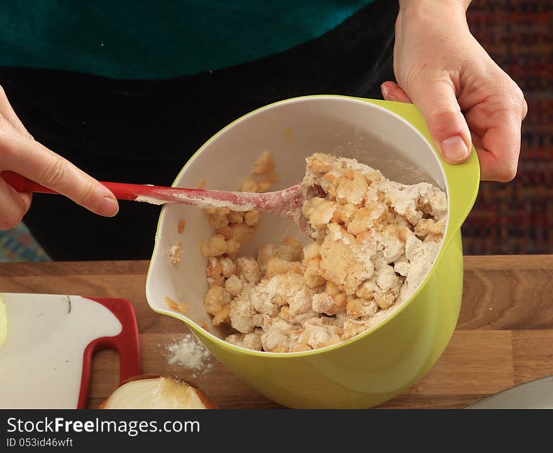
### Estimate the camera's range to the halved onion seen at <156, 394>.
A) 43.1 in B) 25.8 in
B) 25.8 in

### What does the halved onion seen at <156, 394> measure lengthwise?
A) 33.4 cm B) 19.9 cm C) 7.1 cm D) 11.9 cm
C) 7.1 cm

